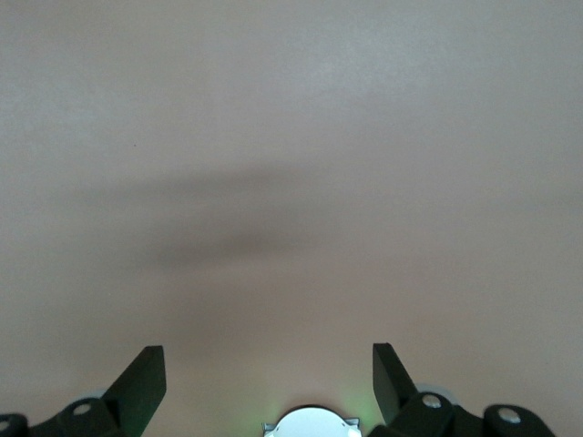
How far does the camera sit from point (197, 376) (centimetres)? Round it. Tell me briefly.

Looks like 66 cm.

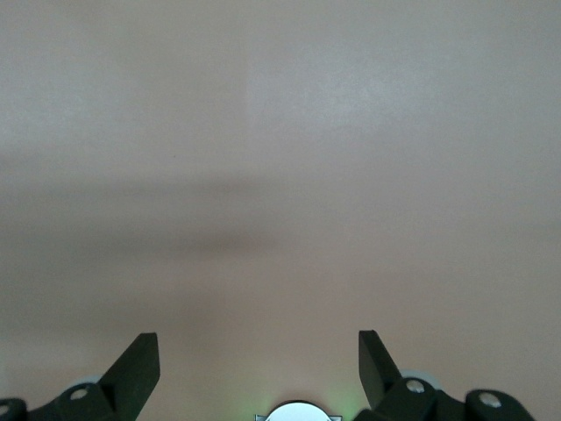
How far does the camera sit from point (296, 193) (centimetres)? Round it. Tell me briefly.

Looks like 62 cm.

